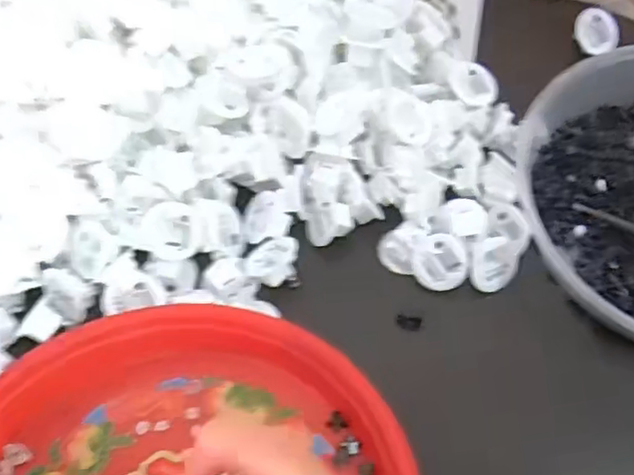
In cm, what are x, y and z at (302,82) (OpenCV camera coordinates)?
(-0.6, -9.2, 40.8)

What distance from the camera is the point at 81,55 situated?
386 mm

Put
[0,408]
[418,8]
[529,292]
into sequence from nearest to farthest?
[0,408]
[529,292]
[418,8]

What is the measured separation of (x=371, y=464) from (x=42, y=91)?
0.897ft

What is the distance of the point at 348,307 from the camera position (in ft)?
1.294

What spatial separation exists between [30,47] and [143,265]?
0.428 ft

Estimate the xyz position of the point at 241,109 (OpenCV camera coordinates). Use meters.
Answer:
(-0.042, -0.073, 0.401)

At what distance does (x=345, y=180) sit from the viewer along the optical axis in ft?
1.301

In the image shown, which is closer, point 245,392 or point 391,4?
point 245,392

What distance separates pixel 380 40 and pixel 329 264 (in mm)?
143

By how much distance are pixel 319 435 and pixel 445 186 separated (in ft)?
0.579

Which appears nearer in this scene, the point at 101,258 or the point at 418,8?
the point at 101,258

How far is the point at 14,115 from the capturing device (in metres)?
0.384

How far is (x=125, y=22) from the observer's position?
15.32 inches

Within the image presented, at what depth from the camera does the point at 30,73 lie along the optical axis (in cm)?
38.4

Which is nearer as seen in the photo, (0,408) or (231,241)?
(0,408)

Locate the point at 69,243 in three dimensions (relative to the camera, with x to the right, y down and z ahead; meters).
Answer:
(-0.140, 0.008, 0.386)

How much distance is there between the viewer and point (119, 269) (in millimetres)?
373

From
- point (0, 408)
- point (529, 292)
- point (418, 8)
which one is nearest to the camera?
point (0, 408)

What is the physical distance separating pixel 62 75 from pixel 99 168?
0.168 ft

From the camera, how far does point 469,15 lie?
41.5 centimetres

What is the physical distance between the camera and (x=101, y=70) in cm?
38.7

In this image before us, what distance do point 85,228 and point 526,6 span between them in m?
0.384
